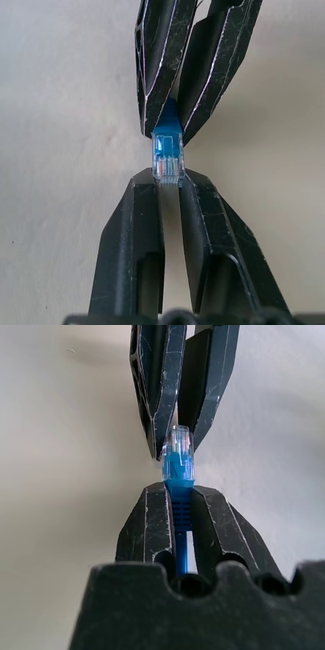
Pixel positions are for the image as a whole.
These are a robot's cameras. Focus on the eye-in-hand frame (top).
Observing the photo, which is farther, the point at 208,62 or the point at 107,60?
the point at 107,60

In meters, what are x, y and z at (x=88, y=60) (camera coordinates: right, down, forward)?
(-0.035, -0.048, 0.123)

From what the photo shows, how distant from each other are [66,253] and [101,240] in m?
0.033

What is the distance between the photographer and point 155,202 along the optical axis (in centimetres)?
7.6

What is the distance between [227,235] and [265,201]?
4.7 centimetres

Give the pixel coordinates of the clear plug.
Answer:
[167,159]

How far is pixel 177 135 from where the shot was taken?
0.096m

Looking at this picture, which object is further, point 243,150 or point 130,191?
point 243,150

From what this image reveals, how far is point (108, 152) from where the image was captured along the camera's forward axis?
107 mm

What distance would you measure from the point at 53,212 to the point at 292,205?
9.2cm

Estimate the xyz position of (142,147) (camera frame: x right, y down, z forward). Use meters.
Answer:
(-0.008, -0.006, 0.110)

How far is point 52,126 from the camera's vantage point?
10.8 cm

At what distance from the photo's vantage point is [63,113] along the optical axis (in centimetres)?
11.1

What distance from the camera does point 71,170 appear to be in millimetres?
102

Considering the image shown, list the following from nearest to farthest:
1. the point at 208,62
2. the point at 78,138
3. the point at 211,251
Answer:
the point at 211,251 < the point at 208,62 < the point at 78,138

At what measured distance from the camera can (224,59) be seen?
0.081m

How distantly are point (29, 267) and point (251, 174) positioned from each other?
0.293 ft

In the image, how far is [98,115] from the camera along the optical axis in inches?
4.45
